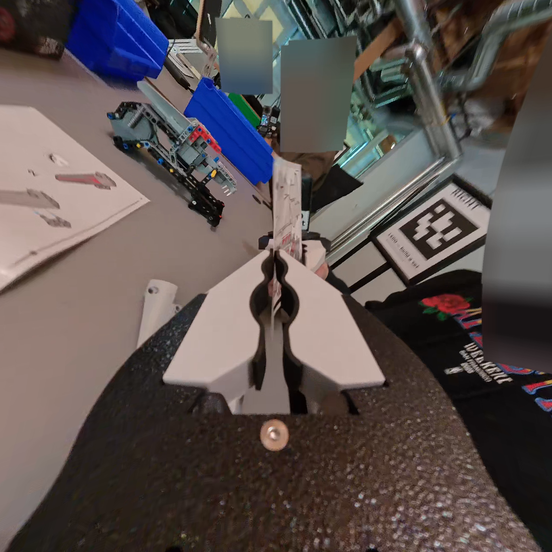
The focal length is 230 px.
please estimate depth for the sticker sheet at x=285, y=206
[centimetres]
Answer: ~15.4 centimetres
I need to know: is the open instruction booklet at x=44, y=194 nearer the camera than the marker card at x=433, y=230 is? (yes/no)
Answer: Yes
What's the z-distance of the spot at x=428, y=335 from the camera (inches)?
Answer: ~12.0 inches
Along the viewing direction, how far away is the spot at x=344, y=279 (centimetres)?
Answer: ~376.4 centimetres
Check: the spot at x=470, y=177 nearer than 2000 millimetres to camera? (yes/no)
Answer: No
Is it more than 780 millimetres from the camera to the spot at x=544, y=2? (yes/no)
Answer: Yes
